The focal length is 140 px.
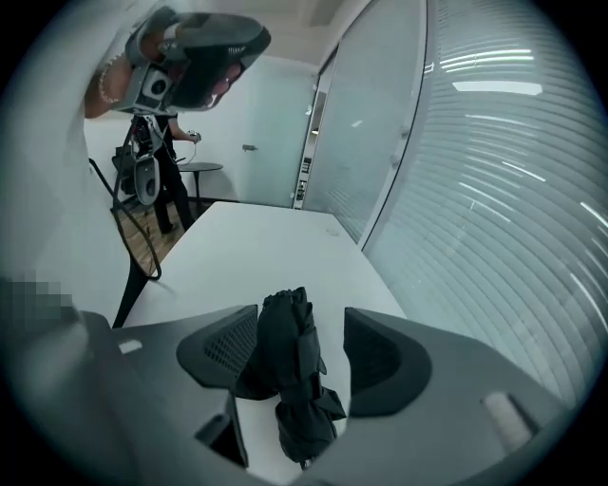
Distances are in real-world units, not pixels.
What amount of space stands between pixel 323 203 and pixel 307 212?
37.7cm

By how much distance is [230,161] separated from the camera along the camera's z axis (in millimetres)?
2131

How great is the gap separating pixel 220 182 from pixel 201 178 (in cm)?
38.2

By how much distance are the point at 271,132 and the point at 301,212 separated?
2.178 metres

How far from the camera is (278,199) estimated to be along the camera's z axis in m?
2.685

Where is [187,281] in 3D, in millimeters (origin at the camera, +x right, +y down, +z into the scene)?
(-257, 92, 263)

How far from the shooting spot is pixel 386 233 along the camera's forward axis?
0.414 metres

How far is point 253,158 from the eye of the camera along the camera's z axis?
2.181 meters

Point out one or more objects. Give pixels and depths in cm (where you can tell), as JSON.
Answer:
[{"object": "white bench", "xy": [248, 250], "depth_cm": 39.9}, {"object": "folded umbrella", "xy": [289, 366]}]

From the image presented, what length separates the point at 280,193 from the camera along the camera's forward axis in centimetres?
263.2

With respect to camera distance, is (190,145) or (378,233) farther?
(190,145)

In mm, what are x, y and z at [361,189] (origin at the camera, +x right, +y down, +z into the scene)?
(253, -223, 585)

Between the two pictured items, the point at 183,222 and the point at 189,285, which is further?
the point at 183,222

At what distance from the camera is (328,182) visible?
98.4cm

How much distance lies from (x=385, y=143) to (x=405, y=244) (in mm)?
370

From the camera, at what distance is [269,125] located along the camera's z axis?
196.3 centimetres

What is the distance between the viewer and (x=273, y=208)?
689 mm

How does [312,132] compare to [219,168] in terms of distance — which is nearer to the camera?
[219,168]
